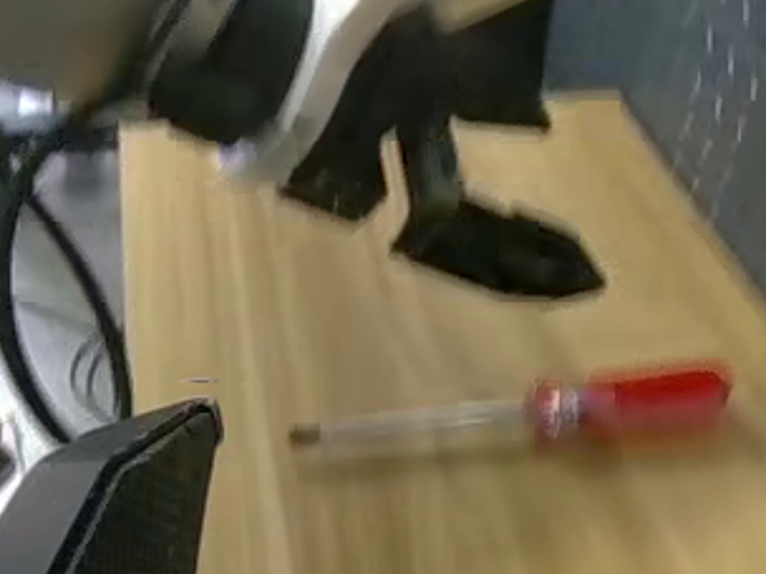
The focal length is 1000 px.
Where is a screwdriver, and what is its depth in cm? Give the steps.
Position in the image: (605, 406)
Edge pixels: (291, 441), (729, 393)
Size in the image = √((729 − 291)² + (441 − 393)²) = 441 px
Physical size ≈ 17.4 cm
Depth = focal length × physical size ÷ size in the image = 1000 × 17.4 ÷ 441 = 39.5 cm
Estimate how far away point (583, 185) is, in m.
0.51
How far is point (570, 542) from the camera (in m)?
0.35
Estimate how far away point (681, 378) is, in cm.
39.9
